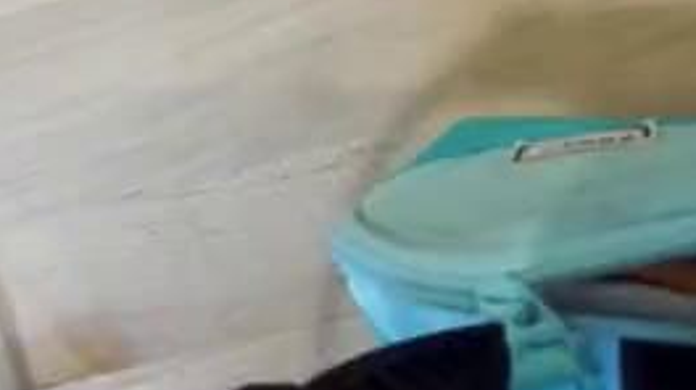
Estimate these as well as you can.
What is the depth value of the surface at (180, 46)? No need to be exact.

It's about 290 mm away.

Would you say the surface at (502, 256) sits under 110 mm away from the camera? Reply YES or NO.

NO.

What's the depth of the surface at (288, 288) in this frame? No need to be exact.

Close to 283 mm.

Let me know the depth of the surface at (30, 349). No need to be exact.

The depth is 305 mm.

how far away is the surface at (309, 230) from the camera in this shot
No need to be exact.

The depth is 280 mm.

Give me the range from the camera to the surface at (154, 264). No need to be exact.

Looks like 294 mm.

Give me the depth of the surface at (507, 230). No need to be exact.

The surface at (507, 230) sits about 194 mm away.

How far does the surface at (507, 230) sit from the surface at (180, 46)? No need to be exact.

132 mm or so.

